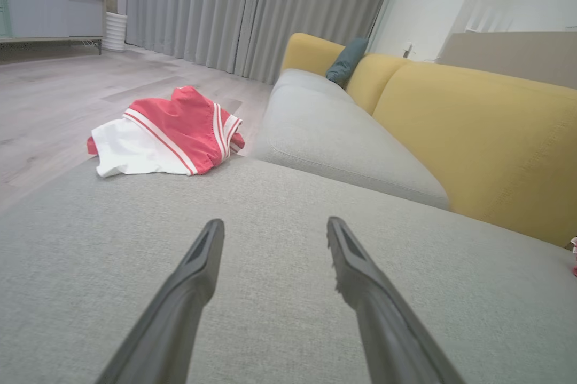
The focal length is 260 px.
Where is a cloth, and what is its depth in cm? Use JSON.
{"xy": [173, 136], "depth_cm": 39.2}
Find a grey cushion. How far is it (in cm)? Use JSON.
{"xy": [320, 137], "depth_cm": 74.5}
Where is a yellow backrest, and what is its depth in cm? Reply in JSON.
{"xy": [510, 136], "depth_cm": 63.6}
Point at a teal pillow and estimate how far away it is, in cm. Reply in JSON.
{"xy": [341, 70], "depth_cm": 226.9}
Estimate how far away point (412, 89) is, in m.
1.192
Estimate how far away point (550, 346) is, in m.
0.260
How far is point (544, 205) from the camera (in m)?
0.619
